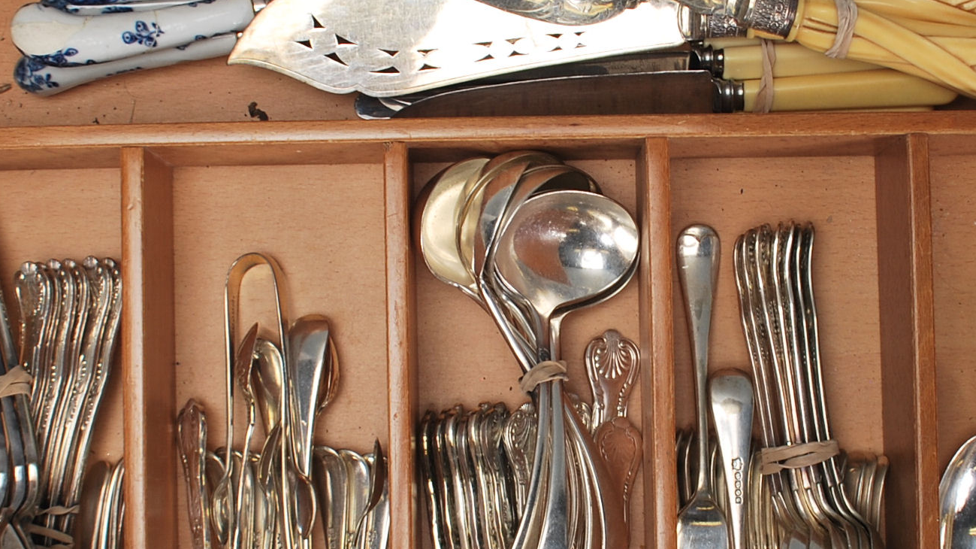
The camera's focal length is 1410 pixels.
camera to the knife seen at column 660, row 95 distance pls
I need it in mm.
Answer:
549 mm
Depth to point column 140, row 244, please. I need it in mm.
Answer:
539 mm
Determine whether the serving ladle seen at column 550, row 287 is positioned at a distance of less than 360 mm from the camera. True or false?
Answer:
false
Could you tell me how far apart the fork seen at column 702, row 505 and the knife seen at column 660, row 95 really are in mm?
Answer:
162 mm
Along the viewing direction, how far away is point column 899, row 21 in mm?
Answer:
550 mm
